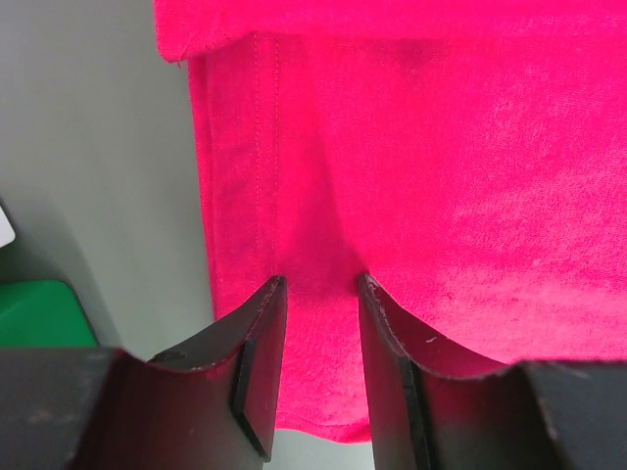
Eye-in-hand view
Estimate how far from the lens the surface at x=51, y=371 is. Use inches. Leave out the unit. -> 1.3
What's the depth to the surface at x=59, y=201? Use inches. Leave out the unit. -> 5.9
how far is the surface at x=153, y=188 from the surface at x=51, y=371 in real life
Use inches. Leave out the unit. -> 4.7
